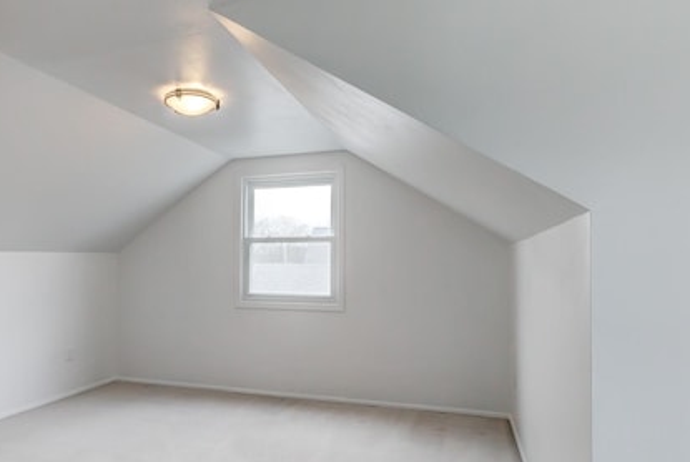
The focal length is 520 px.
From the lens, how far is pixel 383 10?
73.9 inches

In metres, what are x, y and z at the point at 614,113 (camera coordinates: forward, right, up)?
(1.64, 0.76, 0.33)

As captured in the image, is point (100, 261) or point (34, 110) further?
point (100, 261)

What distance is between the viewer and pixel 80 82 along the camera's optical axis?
2808 mm

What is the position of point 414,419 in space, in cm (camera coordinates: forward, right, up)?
(402, 53, -148)

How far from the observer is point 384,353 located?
14.6 ft

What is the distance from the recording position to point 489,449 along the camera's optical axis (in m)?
3.40

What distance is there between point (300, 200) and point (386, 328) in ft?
4.68

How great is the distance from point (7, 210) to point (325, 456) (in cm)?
276

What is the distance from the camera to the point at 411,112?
1.82m

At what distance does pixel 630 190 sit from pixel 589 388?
59 centimetres

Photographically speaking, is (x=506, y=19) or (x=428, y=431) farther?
(x=428, y=431)

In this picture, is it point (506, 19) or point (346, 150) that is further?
point (346, 150)

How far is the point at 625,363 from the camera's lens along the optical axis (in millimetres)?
1567

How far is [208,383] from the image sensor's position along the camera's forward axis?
4.83 meters

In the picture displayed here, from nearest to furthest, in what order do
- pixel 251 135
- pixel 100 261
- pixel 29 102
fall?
pixel 29 102 → pixel 251 135 → pixel 100 261

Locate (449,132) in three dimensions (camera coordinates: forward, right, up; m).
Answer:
(1.78, 0.33, 0.31)

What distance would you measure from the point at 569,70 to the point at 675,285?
687 mm

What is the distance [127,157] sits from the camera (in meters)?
3.82

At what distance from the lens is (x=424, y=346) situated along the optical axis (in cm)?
439

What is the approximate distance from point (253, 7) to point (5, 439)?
320 centimetres

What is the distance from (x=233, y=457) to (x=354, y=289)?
1.92m

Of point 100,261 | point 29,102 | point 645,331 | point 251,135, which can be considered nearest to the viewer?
point 645,331
